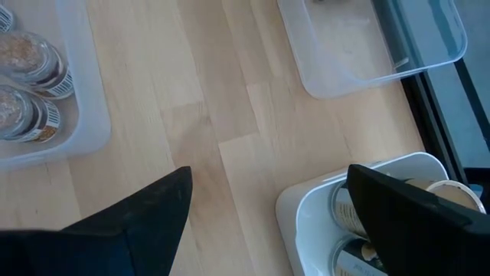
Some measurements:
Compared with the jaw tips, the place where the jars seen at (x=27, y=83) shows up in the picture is higher.
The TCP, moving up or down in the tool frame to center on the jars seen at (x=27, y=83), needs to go 0.028 m up.
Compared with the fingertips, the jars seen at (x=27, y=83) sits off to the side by 0.180 m to the left.
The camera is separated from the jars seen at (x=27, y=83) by 0.191 m.
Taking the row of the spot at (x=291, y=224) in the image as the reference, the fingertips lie above it.
